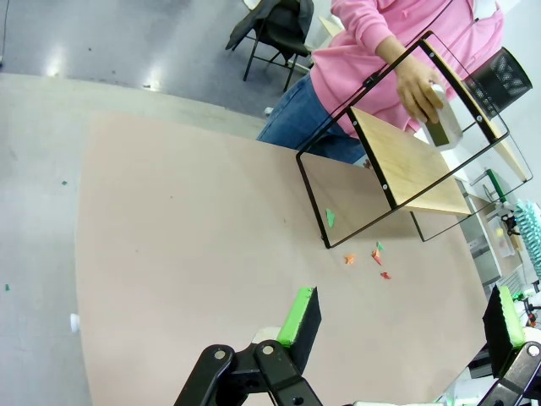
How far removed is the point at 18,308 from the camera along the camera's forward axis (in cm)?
71.7

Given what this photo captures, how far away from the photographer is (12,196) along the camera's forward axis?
848mm
